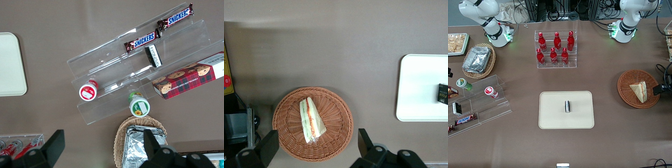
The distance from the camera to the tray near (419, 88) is 20.9 in.
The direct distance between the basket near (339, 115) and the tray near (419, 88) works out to 13.1 in.
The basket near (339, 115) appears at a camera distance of 20.7 in.
